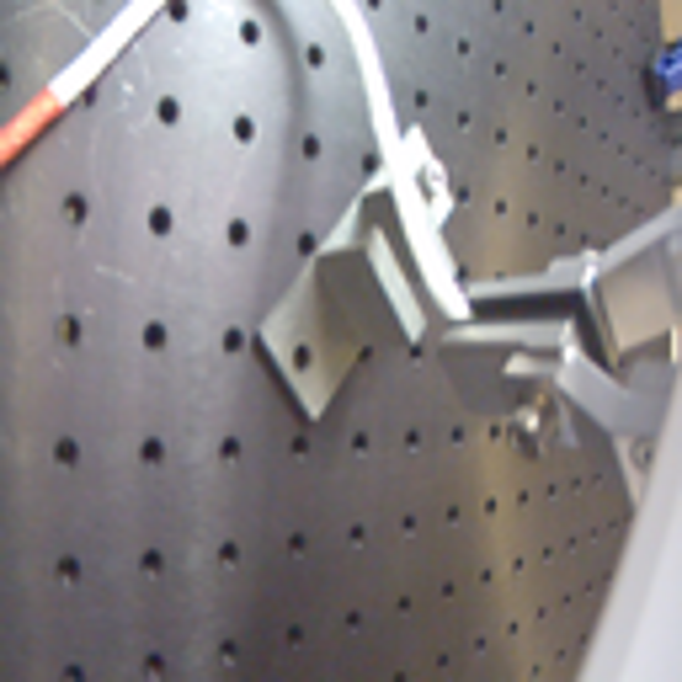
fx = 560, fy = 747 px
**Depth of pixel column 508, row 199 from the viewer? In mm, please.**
239 millimeters

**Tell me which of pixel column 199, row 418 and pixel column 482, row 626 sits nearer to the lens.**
pixel column 199, row 418

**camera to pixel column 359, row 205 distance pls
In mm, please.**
185 millimeters

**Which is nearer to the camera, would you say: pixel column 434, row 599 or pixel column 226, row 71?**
pixel column 226, row 71

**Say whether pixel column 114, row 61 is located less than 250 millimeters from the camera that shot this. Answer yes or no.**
yes

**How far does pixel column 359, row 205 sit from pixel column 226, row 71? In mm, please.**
55 millimeters

